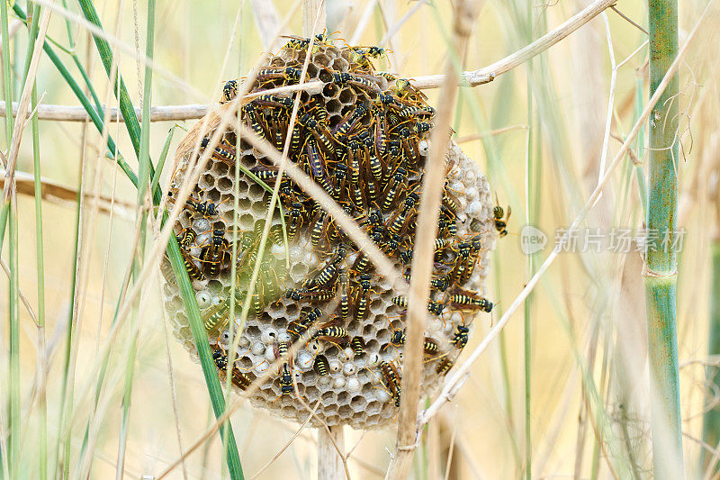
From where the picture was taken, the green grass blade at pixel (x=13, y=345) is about 8.4 in away.
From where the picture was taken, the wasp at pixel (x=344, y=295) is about 9.5 in away.
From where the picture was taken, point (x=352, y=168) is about 9.4 in away.
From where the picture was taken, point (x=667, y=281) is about 9.0 in away.
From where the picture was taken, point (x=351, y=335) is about 9.7 in away.
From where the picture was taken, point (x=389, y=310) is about 10.0 in away.
